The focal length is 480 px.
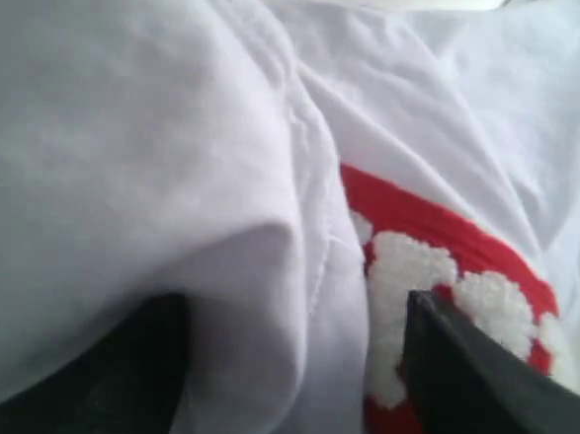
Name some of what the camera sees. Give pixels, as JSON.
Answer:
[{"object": "letters", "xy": [413, 266]}]

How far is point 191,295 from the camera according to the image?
0.111m

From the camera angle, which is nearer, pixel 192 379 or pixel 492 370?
pixel 492 370

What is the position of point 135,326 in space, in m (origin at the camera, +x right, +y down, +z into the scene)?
(-0.030, 0.021, 0.095)

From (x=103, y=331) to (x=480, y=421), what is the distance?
7.2 cm

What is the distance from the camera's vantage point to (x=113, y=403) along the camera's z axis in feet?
0.251

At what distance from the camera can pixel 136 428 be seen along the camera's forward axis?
0.290ft

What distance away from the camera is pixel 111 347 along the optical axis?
8.8 centimetres

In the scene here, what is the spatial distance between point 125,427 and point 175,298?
31mm

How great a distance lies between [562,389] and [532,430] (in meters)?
0.017

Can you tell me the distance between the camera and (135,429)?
88 millimetres

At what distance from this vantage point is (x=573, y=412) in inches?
2.74

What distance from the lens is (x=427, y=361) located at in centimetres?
10.4

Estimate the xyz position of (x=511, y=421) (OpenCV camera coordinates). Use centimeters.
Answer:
(3.1, 2.8, 6.9)

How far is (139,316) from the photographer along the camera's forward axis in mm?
100

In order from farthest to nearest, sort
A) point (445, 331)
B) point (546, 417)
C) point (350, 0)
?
point (350, 0) > point (445, 331) > point (546, 417)

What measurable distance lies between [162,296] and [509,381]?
0.072m

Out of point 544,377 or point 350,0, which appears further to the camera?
point 350,0
